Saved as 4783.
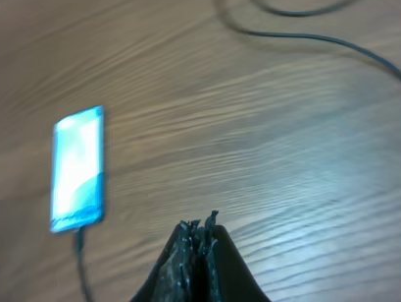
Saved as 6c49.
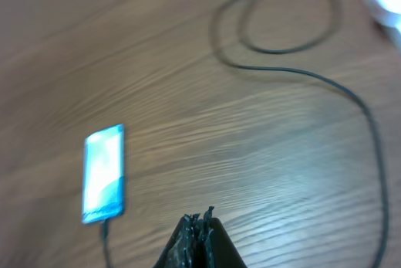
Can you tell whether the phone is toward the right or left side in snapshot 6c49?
Left.

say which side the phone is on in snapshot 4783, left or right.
Left.

